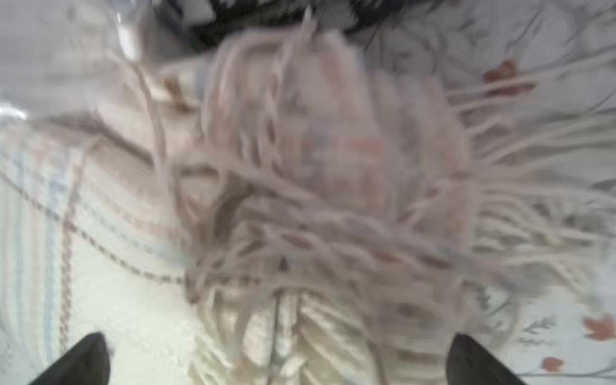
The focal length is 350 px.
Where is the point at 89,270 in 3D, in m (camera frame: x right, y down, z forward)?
(-0.092, 0.030, 0.141)

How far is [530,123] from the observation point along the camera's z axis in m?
0.17

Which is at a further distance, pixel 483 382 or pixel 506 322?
pixel 506 322

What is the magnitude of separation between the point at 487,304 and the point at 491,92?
0.09 meters

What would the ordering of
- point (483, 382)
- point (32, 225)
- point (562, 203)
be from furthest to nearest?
point (562, 203)
point (32, 225)
point (483, 382)

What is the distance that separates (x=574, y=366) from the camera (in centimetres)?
17.3

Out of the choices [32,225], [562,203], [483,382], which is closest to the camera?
[483,382]

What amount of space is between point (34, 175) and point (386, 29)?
0.578 ft

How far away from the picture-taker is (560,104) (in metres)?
0.16

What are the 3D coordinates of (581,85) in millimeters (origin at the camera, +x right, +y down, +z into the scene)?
(118, -44, 160)

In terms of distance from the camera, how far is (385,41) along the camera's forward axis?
181 millimetres

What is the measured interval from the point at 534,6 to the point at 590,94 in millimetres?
43

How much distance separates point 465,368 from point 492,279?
0.10 metres

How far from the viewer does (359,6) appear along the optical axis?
0.17 meters

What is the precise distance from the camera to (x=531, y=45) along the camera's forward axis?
0.537ft

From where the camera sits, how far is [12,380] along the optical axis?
31.4cm

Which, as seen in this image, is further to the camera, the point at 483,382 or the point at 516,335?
the point at 516,335

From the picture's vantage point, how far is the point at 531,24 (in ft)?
0.53

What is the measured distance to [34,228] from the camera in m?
0.14

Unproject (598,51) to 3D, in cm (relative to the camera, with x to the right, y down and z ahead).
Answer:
(12.3, -5.7, 15.6)

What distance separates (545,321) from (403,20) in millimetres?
149

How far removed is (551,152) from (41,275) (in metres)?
0.24

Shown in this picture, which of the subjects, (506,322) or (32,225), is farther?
(506,322)
